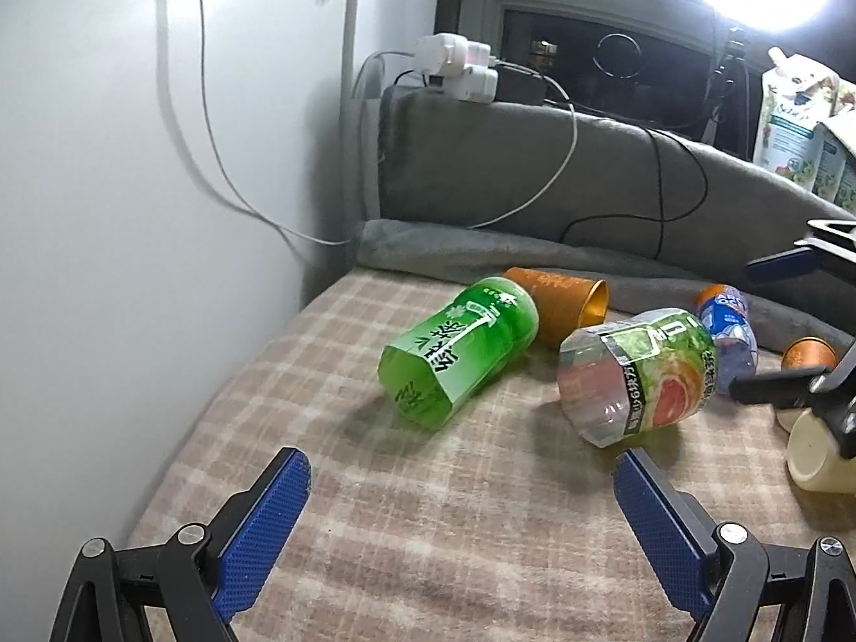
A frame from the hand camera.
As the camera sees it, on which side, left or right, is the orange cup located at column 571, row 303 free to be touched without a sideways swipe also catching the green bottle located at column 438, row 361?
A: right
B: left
A

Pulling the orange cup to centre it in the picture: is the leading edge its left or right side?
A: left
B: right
A

